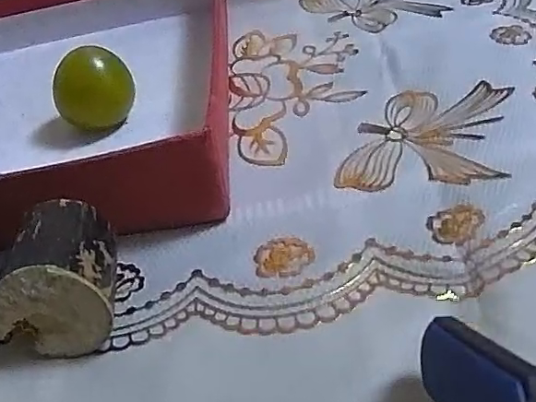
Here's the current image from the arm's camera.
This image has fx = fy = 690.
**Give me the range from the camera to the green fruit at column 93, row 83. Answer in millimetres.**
roughly 271 mm

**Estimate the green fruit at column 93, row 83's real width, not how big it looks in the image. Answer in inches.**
roughly 1.3 in

